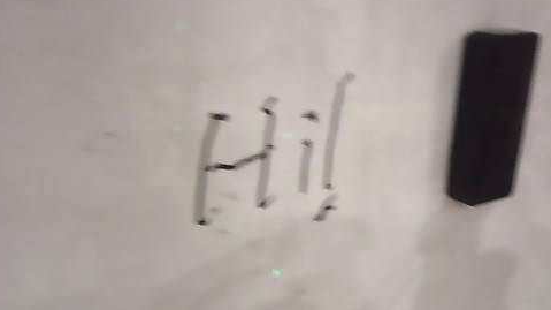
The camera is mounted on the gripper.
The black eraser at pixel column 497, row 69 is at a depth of 36.3 centimeters.
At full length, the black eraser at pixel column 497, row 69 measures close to 12.5 centimeters.
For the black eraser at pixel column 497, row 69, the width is 5.2 centimeters.
